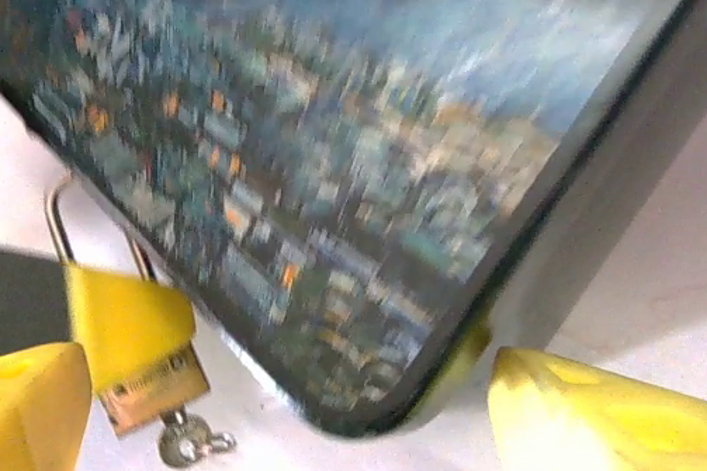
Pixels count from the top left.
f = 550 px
left-right and up-down from the tool axis to the key: 29 millimeters left, 69 millimeters down
gripper advance to level with the key: 40 millimeters
